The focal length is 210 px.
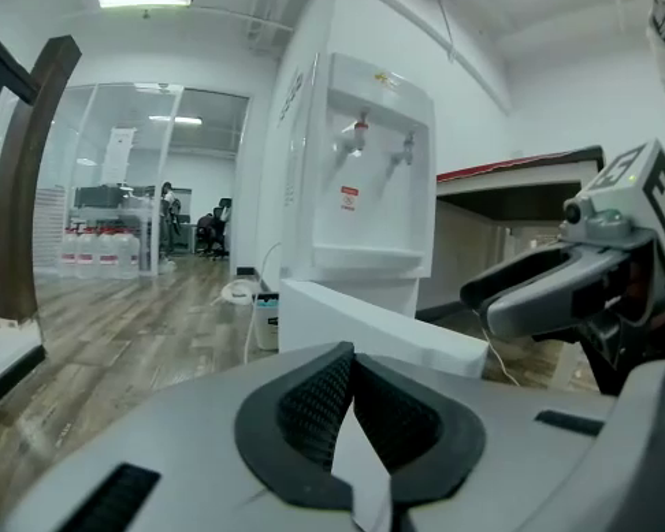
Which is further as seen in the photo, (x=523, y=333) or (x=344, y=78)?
(x=344, y=78)

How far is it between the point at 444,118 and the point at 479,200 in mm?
710

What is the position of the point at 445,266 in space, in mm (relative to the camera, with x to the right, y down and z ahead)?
(674, 4, 1140)

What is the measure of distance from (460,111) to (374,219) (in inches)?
59.96

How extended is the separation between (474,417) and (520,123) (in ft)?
10.698

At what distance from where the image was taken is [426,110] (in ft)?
1.197

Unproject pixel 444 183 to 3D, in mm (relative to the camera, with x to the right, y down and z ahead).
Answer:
(420, -312, 688)

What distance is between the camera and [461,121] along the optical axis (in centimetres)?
113.8

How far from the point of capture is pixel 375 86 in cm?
31.9

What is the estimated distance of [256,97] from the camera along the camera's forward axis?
2.132 m

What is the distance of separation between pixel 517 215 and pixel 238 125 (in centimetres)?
358.5

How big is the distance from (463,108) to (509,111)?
1.351 m

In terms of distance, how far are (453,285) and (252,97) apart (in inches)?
119.22

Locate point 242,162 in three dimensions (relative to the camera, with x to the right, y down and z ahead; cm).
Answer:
(-108.9, -122.6, 224.0)

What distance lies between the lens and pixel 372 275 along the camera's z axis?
376 millimetres

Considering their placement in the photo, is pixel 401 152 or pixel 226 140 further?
pixel 226 140

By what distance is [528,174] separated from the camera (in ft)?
1.386

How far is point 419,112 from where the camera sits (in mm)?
360

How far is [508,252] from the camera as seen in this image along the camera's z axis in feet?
5.097

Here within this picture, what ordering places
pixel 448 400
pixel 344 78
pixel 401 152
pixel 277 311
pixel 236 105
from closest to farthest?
pixel 448 400 → pixel 344 78 → pixel 401 152 → pixel 277 311 → pixel 236 105

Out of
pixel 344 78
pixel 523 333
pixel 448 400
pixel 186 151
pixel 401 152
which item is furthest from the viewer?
pixel 186 151

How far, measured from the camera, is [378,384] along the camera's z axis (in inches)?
3.23

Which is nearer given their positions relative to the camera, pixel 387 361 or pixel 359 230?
pixel 387 361
